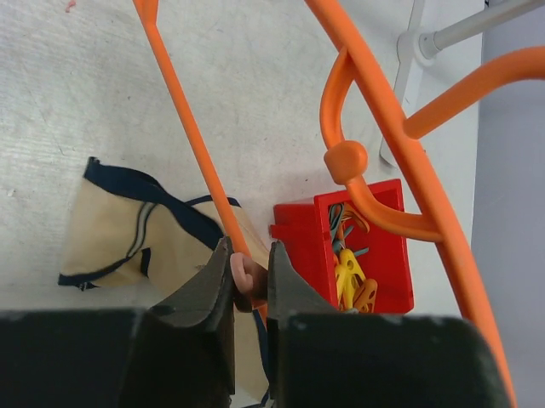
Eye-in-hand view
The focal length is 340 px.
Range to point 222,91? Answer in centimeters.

31.3 cm

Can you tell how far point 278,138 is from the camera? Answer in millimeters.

351 mm

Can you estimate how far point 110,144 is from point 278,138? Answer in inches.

6.4 in

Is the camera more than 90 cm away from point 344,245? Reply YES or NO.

NO

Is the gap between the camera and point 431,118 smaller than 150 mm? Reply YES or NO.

YES

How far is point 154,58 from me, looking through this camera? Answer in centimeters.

27.6 cm

